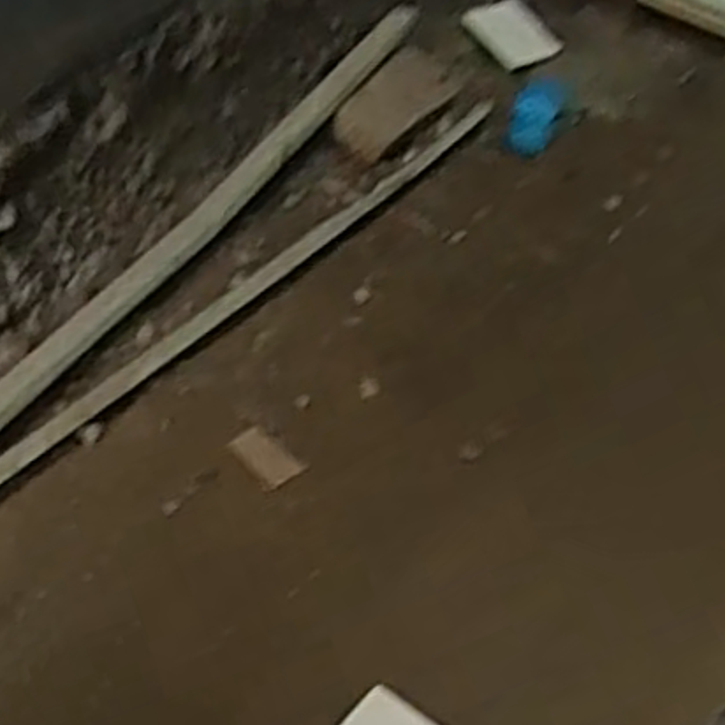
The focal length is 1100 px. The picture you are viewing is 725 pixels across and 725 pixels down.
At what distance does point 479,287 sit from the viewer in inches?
49.59

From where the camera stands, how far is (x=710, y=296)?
1302 millimetres

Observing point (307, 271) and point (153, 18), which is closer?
point (153, 18)

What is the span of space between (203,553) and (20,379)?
0.801 ft

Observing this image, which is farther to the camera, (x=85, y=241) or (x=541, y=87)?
(x=541, y=87)

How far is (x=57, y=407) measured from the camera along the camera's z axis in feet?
3.344

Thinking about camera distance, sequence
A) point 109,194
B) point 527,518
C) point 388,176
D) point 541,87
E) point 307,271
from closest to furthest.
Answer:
1. point 527,518
2. point 109,194
3. point 307,271
4. point 388,176
5. point 541,87

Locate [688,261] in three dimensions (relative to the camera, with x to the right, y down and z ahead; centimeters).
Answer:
(39.1, -11.9, 134.7)

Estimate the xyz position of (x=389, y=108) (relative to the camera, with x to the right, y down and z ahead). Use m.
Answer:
(0.034, -0.318, 1.422)

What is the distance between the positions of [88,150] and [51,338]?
0.590 ft

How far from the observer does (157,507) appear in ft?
3.176

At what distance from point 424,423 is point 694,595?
30.4 cm

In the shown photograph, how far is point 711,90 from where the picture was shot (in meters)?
1.624

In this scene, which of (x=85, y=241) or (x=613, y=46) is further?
(x=613, y=46)

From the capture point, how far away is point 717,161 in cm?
149.8

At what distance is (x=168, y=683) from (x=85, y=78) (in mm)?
530

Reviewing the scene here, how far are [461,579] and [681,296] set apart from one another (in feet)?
1.722

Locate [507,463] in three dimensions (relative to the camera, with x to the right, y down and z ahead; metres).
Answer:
(0.140, 0.098, 1.058)

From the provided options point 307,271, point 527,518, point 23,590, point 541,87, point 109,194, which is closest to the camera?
point 23,590

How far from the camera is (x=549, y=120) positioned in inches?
59.89

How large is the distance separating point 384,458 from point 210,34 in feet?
1.489

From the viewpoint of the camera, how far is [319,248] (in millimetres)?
1248

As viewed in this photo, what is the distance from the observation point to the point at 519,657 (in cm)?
87.2
